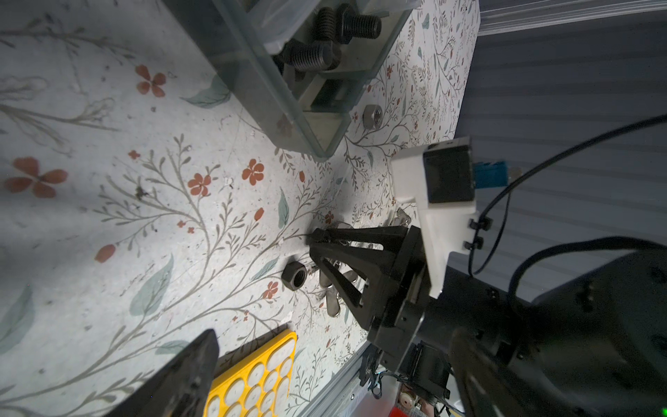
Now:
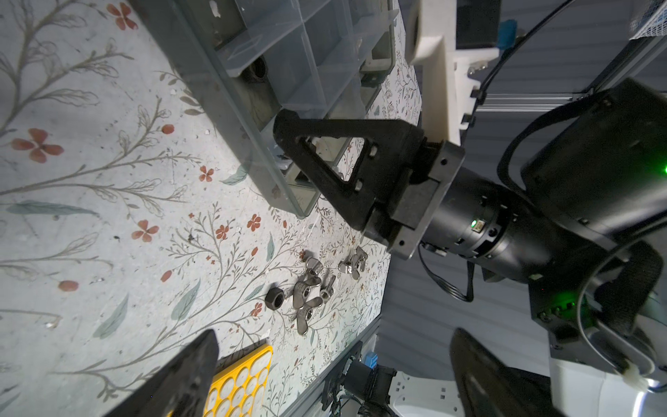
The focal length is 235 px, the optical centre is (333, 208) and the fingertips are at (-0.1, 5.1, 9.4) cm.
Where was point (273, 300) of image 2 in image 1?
[292, 278]
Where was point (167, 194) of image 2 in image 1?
[72, 112]
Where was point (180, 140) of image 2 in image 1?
[77, 4]
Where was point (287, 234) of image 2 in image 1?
[306, 191]
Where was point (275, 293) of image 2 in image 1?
[294, 269]
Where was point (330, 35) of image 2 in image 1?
out of view
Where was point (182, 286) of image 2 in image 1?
[142, 268]
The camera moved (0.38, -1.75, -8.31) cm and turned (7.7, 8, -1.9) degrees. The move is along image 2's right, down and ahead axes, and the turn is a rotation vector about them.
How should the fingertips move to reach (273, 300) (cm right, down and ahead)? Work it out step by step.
Match in image 1: (292, 278)
Lens distortion: small
With the camera's turn undone = (292, 278) rotated by (-7.7, -8, 1.9) degrees = (251, 315)
Disparity in x = 251 - 273 = -22 px
Pixels from centre = 251 - 333 = -82 px
Depth = (focal length * move right - pixels from centre * move ahead) / disparity = (235 * 0.38 - (-82) * (-8.31)) / (-22) = (89.3 - 681.42) / (-22) = -592.12 / (-22) = 26.9 cm
Right of the camera: about -6.9 cm
Down from the camera: about 9.9 cm
From the fingertips = (right, down, depth) - fingertips = (-6.9, 9.9, 26.9) - (-0.1, 5.1, 9.4) = (-6.8, 4.8, 17.5) cm
Would closing now pinch that exact spot? no
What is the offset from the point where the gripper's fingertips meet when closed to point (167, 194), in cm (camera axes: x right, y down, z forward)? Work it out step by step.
Match in image 1: (72, 112)
Lens distortion: small
With the camera's turn undone = (72, 112) rotated by (-7.7, -8, 1.9) degrees = (6, 123)
Disparity in x = 6 - 167 = -161 px
Pixels from centre = 6 - 333 = -327 px
Depth = (focal length * move right - pixels from centre * move ahead) / disparity = (235 * 0.38 - (-327) * (-8.31)) / (-161) = (89.3 - 2717.37) / (-161) = -2628.07 / (-161) = 16.3 cm
Right of the camera = (x - centre x) * depth / focal length = (167 - 333) * 16.3 / 235 = -11.5 cm
Down from the camera = (y - centre y) * depth / focal length = (194 - 208) * 16.3 / 235 = -1.0 cm
From the fingertips = (right, down, depth) - fingertips = (-11.5, -1.0, 16.3) - (-0.1, 5.1, 9.4) = (-11.4, -6.1, 6.9) cm
Would closing now pinch that exact spot? no
